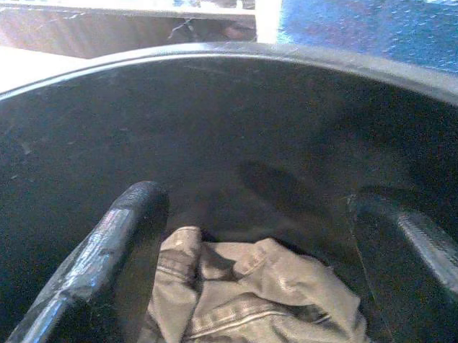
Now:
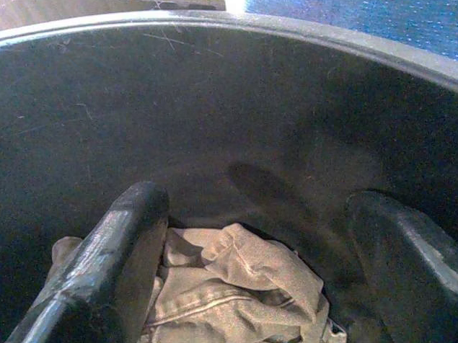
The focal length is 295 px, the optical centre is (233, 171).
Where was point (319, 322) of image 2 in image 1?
[357, 339]
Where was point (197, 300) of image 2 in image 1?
[233, 315]
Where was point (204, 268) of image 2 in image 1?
[238, 282]
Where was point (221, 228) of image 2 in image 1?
[253, 243]
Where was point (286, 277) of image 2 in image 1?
[321, 292]
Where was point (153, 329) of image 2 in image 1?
[191, 342]
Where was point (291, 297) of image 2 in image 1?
[326, 313]
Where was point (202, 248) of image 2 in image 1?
[235, 262]
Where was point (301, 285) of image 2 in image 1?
[337, 302]
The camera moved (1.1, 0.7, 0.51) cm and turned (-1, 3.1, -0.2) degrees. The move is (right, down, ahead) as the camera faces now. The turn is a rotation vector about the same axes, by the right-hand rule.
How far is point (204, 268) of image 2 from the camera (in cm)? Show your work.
In image 1: (238, 282)
Lens distortion: small
Without the rotation = (238, 282) rotated by (1, -3.1, 0.2) degrees = (222, 276)
Shift in x = 222 − 204 = 18 px
Pixels from centre = 222 − 233 = -11 px
Depth = (focal length × move right − pixels from centre × move ahead) / shift = (295 × 1.1 − (-11) × 0.51) / 18 = (324.5 − (-5.61)) / 18 = 330.11 / 18 = 18.3 cm
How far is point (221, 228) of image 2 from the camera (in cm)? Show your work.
In image 1: (253, 243)
Lens distortion: small
Without the rotation = (253, 243) rotated by (1, -3.1, 0.2) degrees = (237, 237)
Shift in x = 237 − 221 = 16 px
Pixels from centre = 237 − 233 = 4 px
Depth = (focal length × move right − pixels from centre × move ahead) / shift = (295 × 1.1 − 4 × 0.51) / 16 = (324.5 − 2.04) / 16 = 322.46 / 16 = 20.2 cm
